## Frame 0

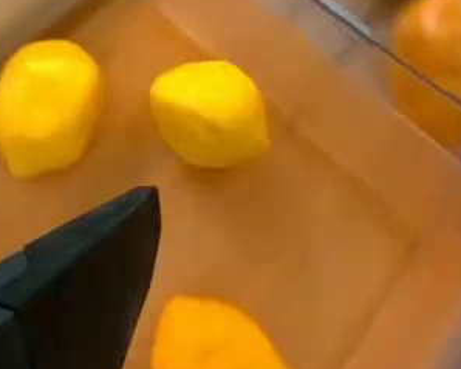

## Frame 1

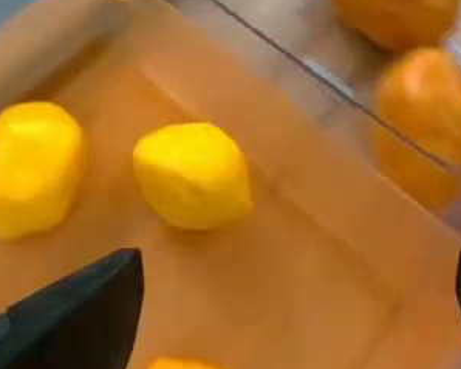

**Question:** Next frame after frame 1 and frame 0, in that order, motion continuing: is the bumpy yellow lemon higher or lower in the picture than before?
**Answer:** higher

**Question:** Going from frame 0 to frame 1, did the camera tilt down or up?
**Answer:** up

